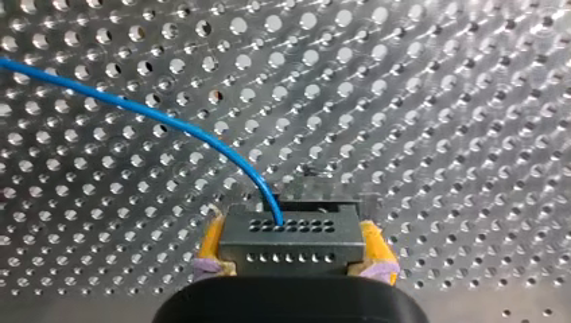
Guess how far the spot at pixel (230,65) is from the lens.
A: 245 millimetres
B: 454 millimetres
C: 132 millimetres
A
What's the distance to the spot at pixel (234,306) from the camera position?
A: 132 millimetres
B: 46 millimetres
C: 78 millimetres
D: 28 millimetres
C
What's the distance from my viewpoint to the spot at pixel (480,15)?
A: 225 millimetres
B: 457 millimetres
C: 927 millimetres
A
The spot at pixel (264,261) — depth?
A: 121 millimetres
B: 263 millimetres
A
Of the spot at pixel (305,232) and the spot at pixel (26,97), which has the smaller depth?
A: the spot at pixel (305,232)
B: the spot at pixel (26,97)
A
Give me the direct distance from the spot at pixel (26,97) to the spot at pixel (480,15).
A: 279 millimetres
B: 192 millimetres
A
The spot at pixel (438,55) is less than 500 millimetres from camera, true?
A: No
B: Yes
B
